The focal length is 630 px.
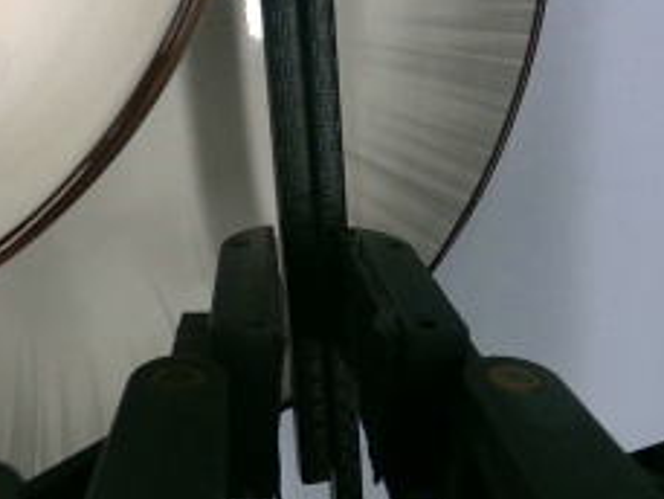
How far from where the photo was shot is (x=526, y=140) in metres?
0.15

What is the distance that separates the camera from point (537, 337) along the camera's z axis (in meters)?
0.18

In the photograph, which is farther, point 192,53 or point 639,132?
point 639,132

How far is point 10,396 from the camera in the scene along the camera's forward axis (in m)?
0.12

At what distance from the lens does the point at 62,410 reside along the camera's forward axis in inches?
4.85

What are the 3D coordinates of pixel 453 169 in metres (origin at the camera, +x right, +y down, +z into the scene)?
(0.022, -0.015, 0.121)

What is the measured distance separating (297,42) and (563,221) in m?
0.10

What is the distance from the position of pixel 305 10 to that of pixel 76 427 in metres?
0.09

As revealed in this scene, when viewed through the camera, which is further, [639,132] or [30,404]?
[639,132]

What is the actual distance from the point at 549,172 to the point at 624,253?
3.6 cm

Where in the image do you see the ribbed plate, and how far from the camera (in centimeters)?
(433, 71), 12.0 centimeters

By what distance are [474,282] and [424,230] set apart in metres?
0.05

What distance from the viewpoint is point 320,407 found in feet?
0.33

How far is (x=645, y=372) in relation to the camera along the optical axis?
0.641 ft

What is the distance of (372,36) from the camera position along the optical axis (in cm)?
12.1

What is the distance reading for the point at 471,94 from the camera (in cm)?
11.8

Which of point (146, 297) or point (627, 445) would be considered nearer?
point (146, 297)

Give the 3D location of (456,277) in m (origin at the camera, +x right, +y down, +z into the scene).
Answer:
(0.031, 0.007, 0.163)
